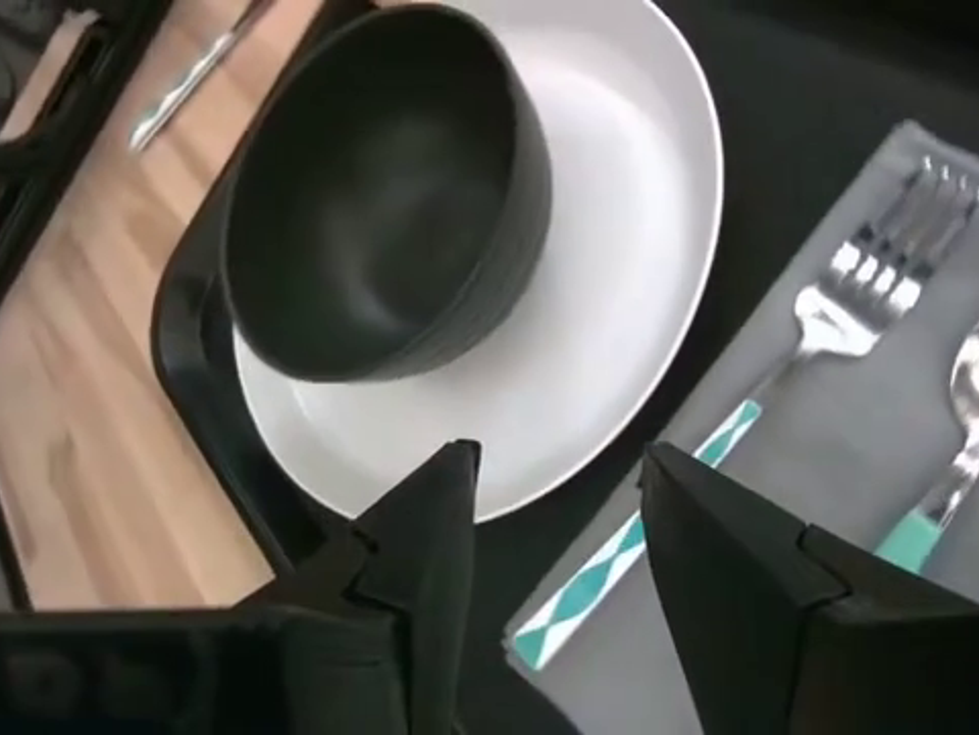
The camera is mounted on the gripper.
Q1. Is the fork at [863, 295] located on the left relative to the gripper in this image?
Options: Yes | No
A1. No

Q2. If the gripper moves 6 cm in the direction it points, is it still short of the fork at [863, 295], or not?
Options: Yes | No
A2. Yes

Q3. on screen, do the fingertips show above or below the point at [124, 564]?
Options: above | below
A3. above

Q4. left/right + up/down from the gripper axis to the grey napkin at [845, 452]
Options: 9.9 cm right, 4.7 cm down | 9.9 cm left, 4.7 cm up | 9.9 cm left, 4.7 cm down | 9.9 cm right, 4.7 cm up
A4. 9.9 cm right, 4.7 cm down

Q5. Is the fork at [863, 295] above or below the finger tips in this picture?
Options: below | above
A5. above

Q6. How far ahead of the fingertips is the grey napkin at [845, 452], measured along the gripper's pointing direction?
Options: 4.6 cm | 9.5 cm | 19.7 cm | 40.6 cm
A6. 9.5 cm

